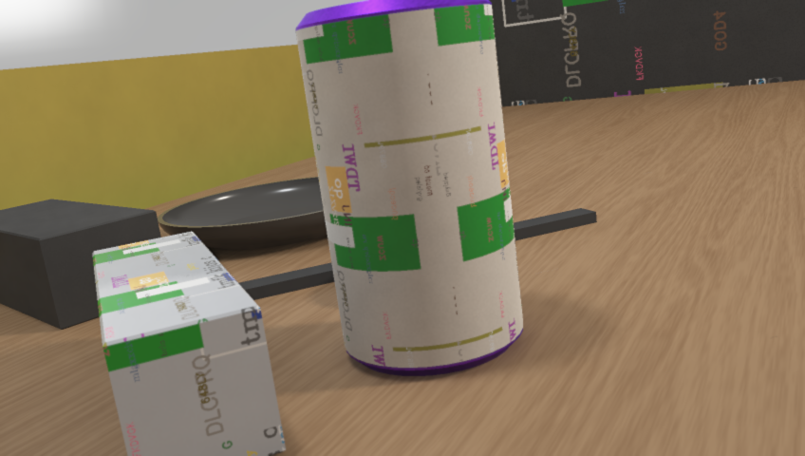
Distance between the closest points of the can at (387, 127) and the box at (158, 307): 3.6 centimetres
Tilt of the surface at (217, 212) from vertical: 55 degrees
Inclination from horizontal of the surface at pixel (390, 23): 90 degrees
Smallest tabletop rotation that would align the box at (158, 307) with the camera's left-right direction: 67 degrees
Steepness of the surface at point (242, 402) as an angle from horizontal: 90 degrees
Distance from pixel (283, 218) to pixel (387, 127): 21.9 centimetres
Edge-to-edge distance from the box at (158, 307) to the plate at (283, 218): 11.4 centimetres
